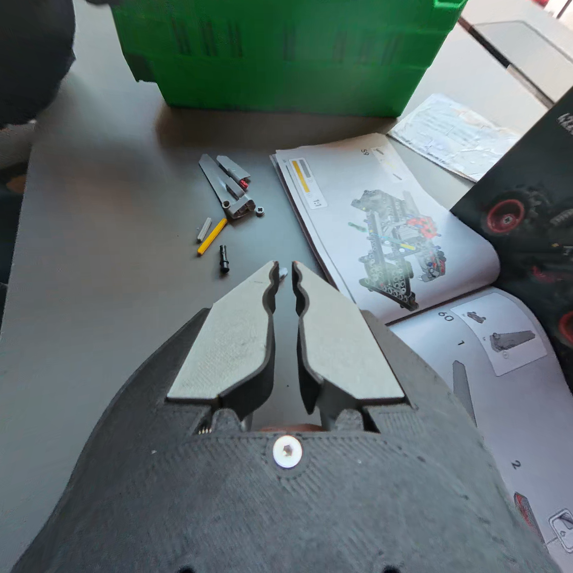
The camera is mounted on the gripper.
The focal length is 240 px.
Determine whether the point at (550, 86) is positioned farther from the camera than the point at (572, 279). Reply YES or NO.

YES.

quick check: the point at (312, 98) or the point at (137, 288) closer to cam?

The point at (137, 288).

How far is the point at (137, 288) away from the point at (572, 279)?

29.2 cm.

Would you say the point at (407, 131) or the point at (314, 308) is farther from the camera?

The point at (407, 131).

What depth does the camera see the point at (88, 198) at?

21.5 cm.

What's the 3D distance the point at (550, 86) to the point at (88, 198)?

56.5 cm.

